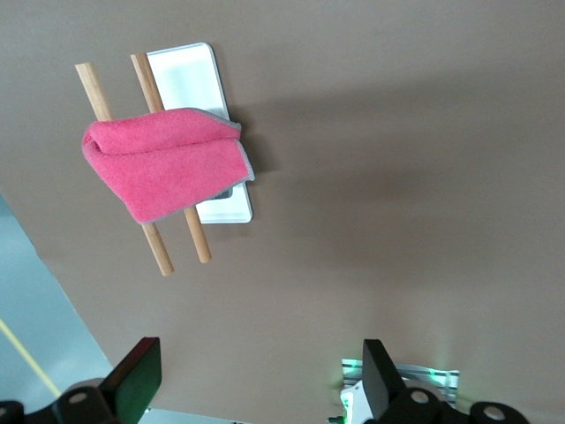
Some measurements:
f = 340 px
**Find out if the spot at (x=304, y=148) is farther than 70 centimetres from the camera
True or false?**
false

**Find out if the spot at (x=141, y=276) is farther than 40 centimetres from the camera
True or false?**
true

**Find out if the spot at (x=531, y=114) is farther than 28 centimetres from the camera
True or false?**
true

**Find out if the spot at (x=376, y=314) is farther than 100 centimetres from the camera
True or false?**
false

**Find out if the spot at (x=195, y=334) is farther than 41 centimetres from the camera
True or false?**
true

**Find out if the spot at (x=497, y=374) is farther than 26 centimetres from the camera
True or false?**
true

